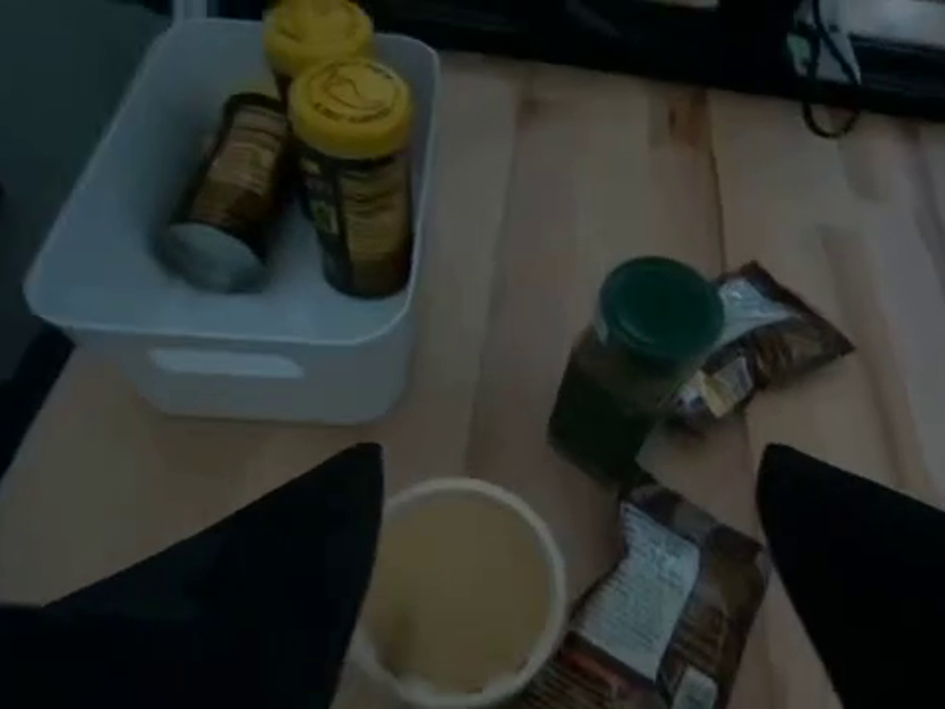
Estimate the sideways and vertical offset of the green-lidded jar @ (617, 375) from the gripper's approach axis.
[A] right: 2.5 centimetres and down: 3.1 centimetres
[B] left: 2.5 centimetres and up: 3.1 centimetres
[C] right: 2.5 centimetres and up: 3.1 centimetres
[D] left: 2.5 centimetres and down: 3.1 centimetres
A
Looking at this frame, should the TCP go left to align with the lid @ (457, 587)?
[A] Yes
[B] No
A
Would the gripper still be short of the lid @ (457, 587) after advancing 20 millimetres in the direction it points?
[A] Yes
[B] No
A
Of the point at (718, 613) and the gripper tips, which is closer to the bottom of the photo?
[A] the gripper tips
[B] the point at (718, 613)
B
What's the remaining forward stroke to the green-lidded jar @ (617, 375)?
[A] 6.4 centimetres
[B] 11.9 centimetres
B
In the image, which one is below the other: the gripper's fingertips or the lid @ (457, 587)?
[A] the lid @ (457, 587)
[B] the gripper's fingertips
A
